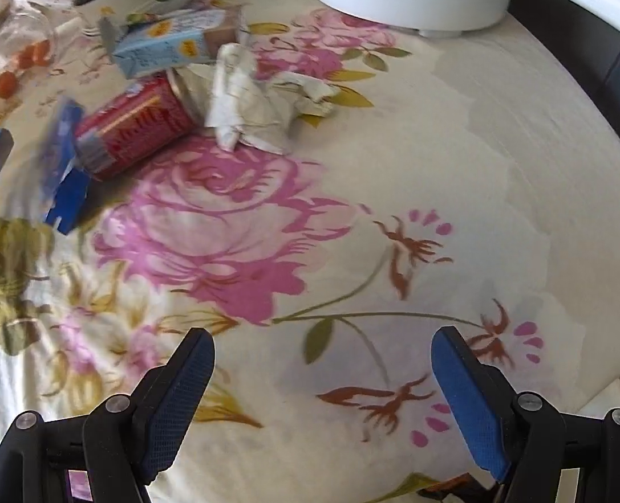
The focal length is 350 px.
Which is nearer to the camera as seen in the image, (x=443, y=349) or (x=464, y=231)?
(x=443, y=349)

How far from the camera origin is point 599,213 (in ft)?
0.593

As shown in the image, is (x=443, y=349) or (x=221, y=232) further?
(x=221, y=232)

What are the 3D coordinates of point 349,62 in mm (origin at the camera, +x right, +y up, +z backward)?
(31, 151, -252)

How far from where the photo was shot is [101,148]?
0.198 meters

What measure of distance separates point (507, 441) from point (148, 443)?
0.265 ft

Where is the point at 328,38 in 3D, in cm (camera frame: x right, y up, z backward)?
(1.5, 18.7, -26.8)

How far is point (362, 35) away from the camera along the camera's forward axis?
10.47 inches

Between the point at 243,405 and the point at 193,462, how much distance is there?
0.046m

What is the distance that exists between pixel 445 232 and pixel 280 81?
0.454 feet

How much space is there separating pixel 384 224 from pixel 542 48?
26.9 centimetres

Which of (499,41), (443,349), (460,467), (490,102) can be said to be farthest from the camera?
(499,41)

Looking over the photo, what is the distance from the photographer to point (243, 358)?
0.176 meters

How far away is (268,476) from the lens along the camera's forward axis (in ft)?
0.494

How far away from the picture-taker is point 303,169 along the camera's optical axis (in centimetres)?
21.6

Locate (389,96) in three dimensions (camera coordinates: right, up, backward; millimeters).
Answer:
(57, 113, -234)

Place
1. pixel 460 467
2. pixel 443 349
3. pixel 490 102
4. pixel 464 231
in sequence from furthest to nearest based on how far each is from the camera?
pixel 490 102 → pixel 464 231 → pixel 460 467 → pixel 443 349

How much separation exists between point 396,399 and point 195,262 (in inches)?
5.29

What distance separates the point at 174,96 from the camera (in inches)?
7.78

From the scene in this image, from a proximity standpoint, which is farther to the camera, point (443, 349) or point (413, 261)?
point (413, 261)

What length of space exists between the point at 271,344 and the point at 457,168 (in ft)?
0.508

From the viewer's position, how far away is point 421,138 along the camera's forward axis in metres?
0.217

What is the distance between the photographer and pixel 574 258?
0.567 ft
